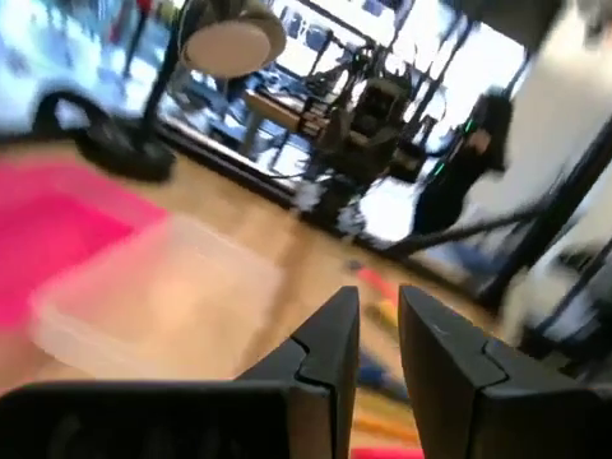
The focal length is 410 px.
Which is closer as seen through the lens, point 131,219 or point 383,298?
point 131,219

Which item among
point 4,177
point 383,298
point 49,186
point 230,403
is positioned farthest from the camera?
point 383,298

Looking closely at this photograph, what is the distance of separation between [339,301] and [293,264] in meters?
0.47

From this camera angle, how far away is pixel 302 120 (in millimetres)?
591

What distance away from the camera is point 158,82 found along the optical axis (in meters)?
0.60

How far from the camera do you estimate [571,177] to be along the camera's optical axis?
684 mm

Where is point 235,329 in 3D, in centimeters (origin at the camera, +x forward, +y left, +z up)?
(38.4, 6.4, -9.2)

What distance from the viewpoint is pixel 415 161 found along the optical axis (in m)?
0.58

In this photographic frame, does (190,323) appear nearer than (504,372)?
No

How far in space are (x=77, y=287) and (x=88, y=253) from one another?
89mm

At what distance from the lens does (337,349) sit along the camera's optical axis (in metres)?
0.07

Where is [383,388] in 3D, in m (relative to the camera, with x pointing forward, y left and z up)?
(0.399, -0.076, -0.156)

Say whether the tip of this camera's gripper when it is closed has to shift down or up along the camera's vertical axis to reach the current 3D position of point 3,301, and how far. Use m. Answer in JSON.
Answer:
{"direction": "down", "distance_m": 0.029}

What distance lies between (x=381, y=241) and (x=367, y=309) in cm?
25.3

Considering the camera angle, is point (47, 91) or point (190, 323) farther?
point (47, 91)

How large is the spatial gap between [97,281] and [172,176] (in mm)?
332

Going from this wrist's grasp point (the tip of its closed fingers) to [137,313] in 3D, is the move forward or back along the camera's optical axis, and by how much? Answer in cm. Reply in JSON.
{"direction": "forward", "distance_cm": 23.6}

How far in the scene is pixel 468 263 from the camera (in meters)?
0.79

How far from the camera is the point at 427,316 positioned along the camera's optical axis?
0.08 m

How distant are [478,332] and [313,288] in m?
0.45

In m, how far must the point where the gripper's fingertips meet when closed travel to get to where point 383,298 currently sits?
0.50

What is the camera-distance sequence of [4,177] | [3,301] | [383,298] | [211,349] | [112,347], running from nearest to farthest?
1. [112,347]
2. [3,301]
3. [211,349]
4. [4,177]
5. [383,298]

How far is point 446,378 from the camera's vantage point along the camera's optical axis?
2.64 inches

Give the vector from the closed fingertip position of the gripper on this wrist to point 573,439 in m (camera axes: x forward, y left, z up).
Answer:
(-0.073, -0.004, 0.001)

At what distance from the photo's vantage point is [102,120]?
2.079 ft

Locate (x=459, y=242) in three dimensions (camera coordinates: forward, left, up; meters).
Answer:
(0.785, -0.301, -0.026)

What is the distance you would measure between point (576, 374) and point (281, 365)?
937 millimetres
